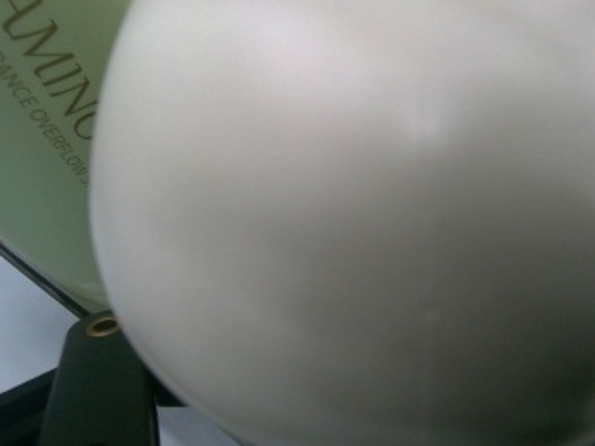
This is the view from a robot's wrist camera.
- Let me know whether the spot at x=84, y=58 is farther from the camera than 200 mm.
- No.
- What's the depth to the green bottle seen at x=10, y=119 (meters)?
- Roughly 0.081 m.
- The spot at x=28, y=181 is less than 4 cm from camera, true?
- No.
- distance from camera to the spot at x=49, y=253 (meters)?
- Roughly 0.120 m.
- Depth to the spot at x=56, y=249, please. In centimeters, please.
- Roughly 11.5 cm.
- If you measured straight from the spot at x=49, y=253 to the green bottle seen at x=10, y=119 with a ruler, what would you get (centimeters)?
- Roughly 5.1 cm.
